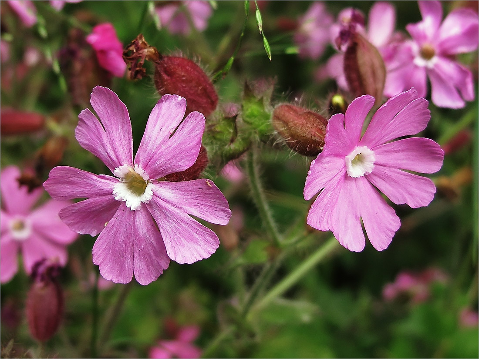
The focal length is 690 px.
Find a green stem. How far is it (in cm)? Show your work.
Pixel: (261, 196)
Endpoints: (249, 151), (276, 245)
Apparent size = sqrt((276 - 249)^2 + (245 - 151)^2) = 98 px
Actual size: about 1.4 cm
Depth = focal length * actual size / apparent size = 690 * 1.4 / 98 = 9.9 cm
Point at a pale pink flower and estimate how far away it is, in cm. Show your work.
Pixel: (139, 189)
Endpoints: (111, 90), (160, 274)
Apparent size = sqrt((160 - 111)^2 + (274 - 90)^2) = 190 px
Actual size: about 2.3 cm
Depth = focal length * actual size / apparent size = 690 * 2.3 / 190 = 8.4 cm
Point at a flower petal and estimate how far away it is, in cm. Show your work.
Pixel: (106, 131)
Endpoints: (96, 86), (114, 169)
Apparent size = sqrt((114 - 96)^2 + (169 - 86)^2) = 85 px
Actual size: about 1.0 cm
Depth = focal length * actual size / apparent size = 690 * 1.0 / 85 = 8.1 cm
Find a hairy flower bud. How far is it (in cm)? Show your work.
Pixel: (173, 76)
Endpoints: (127, 46), (217, 104)
Apparent size = sqrt((217 - 127)^2 + (104 - 46)^2) = 107 px
Actual size: about 1.4 cm
Depth = focal length * actual size / apparent size = 690 * 1.4 / 107 = 9.0 cm
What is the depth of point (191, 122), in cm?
8.0
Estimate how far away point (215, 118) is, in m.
0.091
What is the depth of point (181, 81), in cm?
9.0
